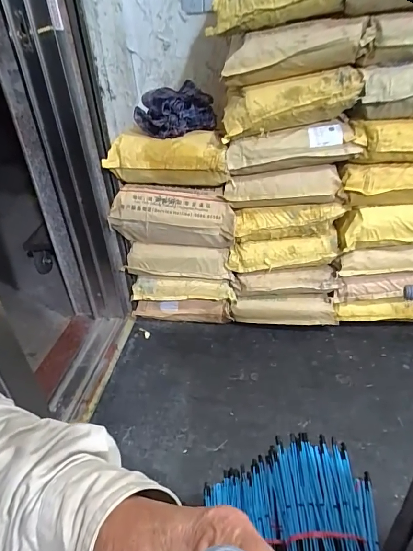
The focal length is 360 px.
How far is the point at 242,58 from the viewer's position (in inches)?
39.71

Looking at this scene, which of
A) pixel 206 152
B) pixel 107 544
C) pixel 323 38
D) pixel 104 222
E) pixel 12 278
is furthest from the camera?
pixel 12 278

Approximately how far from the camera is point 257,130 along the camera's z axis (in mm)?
1118

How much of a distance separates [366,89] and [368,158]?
0.216 m

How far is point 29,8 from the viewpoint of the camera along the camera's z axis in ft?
3.263

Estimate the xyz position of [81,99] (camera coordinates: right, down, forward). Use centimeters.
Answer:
(-39.0, -54.9, 113.0)

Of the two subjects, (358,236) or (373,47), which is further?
(358,236)

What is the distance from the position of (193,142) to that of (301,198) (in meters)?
0.411

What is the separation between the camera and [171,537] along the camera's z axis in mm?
156

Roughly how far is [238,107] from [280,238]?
473 mm

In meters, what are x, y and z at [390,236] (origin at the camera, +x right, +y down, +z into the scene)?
(0.637, -0.135, 1.250)

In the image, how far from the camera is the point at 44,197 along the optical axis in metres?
1.343

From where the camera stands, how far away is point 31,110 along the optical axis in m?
1.132

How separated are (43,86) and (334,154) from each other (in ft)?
3.039

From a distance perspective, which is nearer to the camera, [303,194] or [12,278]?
[303,194]

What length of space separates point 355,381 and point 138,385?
76.7cm

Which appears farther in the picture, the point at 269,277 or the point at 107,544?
the point at 269,277

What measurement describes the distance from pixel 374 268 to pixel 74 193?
43.63 inches

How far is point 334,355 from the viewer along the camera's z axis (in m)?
1.311

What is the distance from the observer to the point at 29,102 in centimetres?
112.4

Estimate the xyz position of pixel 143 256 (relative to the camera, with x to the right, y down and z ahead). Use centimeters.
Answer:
(-24.4, -7.4, 140.8)

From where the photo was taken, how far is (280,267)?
1367mm

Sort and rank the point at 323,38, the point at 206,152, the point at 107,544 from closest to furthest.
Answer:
the point at 107,544, the point at 323,38, the point at 206,152
